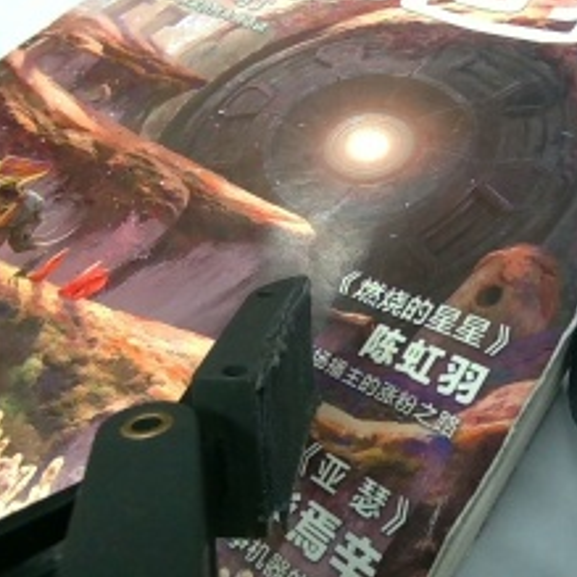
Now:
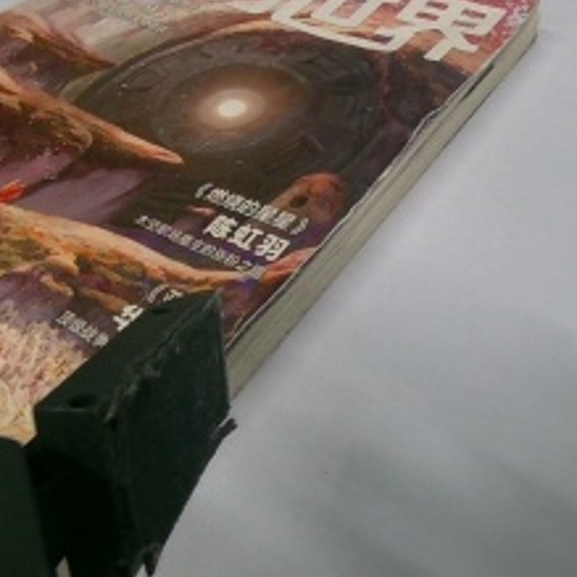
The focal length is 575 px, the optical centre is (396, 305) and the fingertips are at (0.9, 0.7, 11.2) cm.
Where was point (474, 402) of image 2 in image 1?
out of view
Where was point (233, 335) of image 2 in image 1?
[437, 548]
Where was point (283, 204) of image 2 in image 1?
[466, 301]
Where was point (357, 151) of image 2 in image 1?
[563, 205]
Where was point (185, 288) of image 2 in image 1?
[347, 453]
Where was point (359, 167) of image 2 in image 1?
[573, 231]
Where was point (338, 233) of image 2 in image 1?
[558, 354]
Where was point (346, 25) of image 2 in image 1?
[505, 8]
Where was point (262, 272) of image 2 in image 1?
[454, 426]
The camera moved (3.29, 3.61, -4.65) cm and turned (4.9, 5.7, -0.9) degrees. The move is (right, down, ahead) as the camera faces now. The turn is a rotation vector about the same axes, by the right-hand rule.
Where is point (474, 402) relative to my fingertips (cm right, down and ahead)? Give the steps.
Same point in image 1: out of view, so can't triangulate
Depth ≈ 13.1 cm
Right of the camera = (x − centre x) × depth ÷ focal length = (474 − 396) × 13.1 ÷ 575 = 1.8 cm
Down from the camera = (y − centre y) × depth ÷ focal length = (402 − 305) × 13.1 ÷ 575 = 2.2 cm
Offset = (right, down, depth) − fingertips = (1.8, 2.2, 13.1) − (0.9, 0.7, 11.2) = (0.9, 1.5, 1.9) cm
Is that point where the fingertips would close? no
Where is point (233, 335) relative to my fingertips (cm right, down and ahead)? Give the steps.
Same point in image 1: (437, 548)
Lens distortion: small
Without the rotation = (437, 548) rotated by (-4.9, -5.7, 0.9) degrees = (376, 608)
Parallax in y = 608 − 335 = 273 px
Pixels from centre = 608 − 305 = 303 px
Depth = (focal length × move down − pixels from centre × move ahead) ÷ parallax = (575 × 3.61 − 303 × (-4.65)) ÷ 273 = (2075.75 − (-1408.95)) ÷ 273 = 3484.7 ÷ 273 = 12.8 cm
Right of the camera = (x − centre x) × depth ÷ focal length = (233 − 396) × 12.8 ÷ 575 = -3.6 cm
Down from the camera = (y − centre y) × depth ÷ focal length = (335 − 305) × 12.8 ÷ 575 = 0.7 cm
Offset = (right, down, depth) − fingertips = (-3.6, 0.7, 12.8) − (0.9, 0.7, 11.2) = (-4.5, 0.0, 1.6) cm
Is that point where the fingertips would close? maybe
